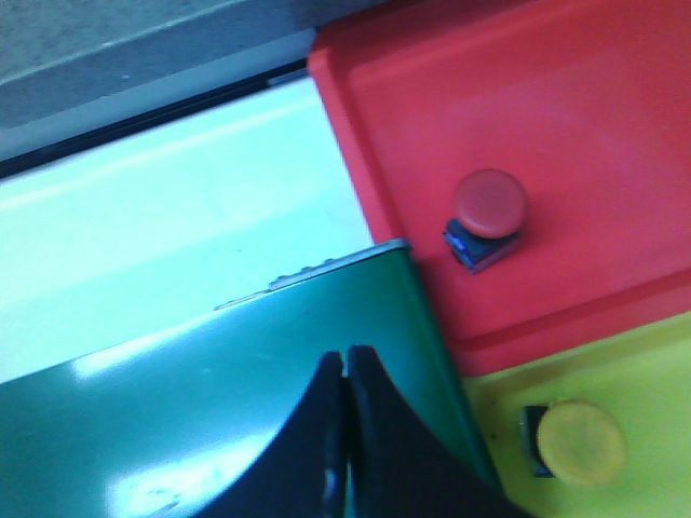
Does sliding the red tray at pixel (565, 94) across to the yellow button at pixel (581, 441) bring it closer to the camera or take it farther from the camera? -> closer
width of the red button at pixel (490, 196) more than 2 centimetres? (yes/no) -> Yes.
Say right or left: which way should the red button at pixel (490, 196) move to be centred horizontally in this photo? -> left
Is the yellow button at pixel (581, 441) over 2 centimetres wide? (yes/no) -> Yes.
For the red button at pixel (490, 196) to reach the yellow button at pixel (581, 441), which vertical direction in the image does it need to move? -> down
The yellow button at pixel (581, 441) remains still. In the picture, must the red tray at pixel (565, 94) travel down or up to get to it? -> down
